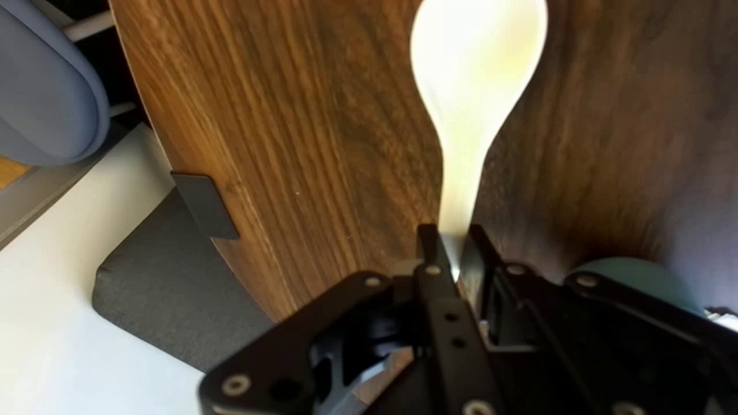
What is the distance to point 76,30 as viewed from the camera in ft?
4.169

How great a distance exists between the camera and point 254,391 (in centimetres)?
8.2

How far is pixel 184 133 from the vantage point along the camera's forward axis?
22.0 cm

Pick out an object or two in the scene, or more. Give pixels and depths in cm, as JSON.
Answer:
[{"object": "wooden spoon", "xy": [475, 64], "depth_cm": 13.0}]

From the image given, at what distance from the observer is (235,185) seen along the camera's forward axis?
237 mm

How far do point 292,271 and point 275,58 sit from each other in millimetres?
147

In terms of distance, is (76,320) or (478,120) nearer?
(478,120)

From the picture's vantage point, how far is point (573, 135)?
0.162m

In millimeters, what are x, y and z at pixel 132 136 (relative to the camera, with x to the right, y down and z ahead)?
(-984, -298, 1739)

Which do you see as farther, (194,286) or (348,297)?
(194,286)

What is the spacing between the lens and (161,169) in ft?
5.852

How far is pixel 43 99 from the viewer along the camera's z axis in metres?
1.221

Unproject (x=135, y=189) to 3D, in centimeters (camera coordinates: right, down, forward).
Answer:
(-94.1, -7.7, 168.2)

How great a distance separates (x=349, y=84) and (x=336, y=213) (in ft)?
0.255

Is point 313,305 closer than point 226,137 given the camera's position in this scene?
Yes

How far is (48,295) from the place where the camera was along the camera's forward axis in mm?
1276

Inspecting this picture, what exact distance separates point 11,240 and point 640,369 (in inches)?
67.17

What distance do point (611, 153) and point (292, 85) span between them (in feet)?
0.432
